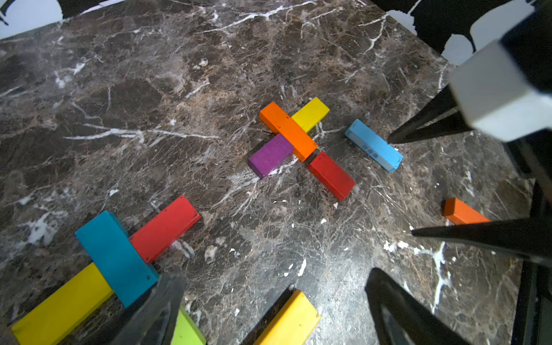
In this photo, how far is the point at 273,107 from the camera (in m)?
0.28

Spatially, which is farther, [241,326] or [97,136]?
[97,136]

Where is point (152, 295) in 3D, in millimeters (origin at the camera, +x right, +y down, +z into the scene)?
(-46, 47, 75)

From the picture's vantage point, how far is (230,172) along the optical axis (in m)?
0.24

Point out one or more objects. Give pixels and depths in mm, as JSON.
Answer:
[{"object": "yellow bar", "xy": [59, 308], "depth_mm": 157}, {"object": "red bar", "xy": [164, 228], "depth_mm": 193}, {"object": "teal block", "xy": [116, 256], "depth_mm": 176}]

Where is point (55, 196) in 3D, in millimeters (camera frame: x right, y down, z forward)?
(-221, 28, 197)

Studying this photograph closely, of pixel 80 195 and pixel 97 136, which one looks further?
pixel 97 136

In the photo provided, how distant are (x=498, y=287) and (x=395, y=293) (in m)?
0.33

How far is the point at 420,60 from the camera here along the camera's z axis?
1.386 ft

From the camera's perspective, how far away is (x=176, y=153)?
23.9 centimetres

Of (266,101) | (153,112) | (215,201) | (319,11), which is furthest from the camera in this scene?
(319,11)

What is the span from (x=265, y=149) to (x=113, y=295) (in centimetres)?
20.3

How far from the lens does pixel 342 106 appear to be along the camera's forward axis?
1.068ft

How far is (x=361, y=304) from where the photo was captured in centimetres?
21.7

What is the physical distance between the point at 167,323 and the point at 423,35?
2.377 ft

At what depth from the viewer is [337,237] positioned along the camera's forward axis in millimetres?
241

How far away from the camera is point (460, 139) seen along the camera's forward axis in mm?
352

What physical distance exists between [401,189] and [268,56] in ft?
0.96
